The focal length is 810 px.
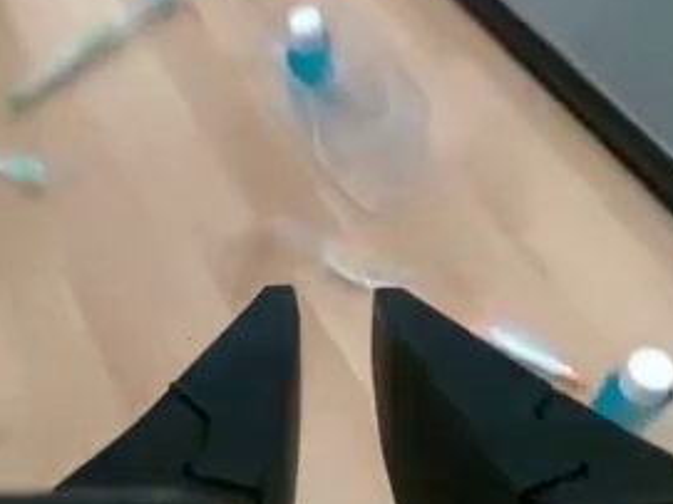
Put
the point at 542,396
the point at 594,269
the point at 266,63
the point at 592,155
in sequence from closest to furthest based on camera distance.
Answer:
the point at 542,396
the point at 594,269
the point at 592,155
the point at 266,63

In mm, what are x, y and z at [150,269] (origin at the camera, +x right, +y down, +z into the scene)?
(-133, 12, 567)

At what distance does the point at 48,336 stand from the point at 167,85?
22.9 centimetres

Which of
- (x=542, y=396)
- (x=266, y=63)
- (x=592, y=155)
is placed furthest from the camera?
(x=266, y=63)

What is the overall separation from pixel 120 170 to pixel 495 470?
22.72 inches

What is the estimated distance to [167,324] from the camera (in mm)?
547

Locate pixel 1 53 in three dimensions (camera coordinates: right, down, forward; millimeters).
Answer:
(-298, -176, 680)

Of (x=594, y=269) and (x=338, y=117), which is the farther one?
(x=338, y=117)

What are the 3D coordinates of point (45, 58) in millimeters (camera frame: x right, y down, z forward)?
(-254, -169, 673)

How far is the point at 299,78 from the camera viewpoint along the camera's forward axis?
0.59 metres

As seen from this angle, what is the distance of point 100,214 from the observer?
59.2cm

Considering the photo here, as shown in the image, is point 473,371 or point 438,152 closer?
point 473,371

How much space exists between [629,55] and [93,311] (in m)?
1.48

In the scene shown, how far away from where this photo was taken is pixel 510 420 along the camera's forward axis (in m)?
0.07

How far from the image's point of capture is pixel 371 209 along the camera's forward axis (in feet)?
1.90

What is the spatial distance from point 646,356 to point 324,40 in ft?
0.95

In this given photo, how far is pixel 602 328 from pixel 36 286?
1.259 feet

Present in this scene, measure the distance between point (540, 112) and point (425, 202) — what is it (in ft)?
0.38

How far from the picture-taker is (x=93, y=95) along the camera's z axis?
64.9 centimetres

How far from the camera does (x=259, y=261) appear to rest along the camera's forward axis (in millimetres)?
564

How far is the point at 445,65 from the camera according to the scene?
63.8 cm

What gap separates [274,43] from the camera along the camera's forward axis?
662 millimetres

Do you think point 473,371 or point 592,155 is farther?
point 592,155
